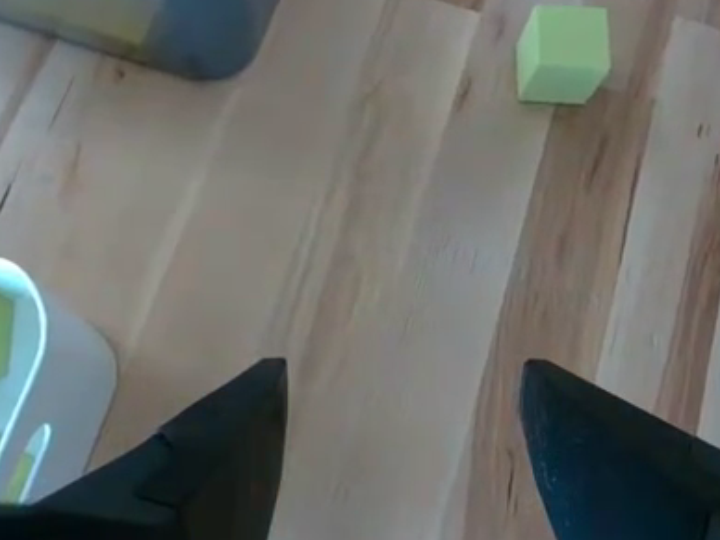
<question>i wonder if the green cube at (561,52) is wider than 4 inches
Answer yes or no.</question>
<answer>No</answer>
